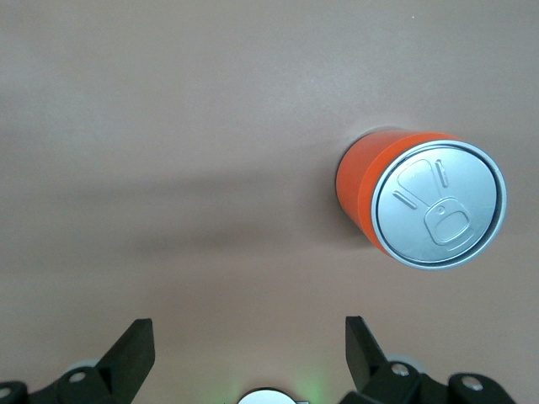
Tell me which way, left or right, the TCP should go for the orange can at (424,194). right
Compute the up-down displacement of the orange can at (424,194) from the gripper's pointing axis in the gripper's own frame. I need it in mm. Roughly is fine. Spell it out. up by forty-four millimetres
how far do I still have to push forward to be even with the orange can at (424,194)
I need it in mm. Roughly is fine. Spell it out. two hundred thirty-six millimetres
